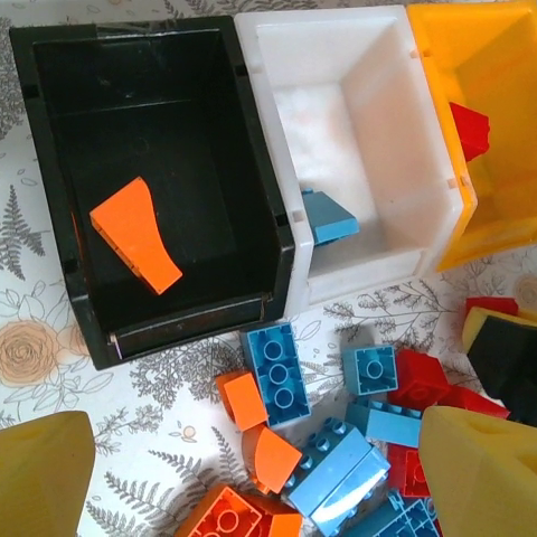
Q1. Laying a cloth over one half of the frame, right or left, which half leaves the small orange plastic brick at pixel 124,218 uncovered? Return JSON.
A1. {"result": "right"}

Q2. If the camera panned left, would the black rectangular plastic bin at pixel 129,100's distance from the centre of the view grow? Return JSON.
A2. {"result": "no"}

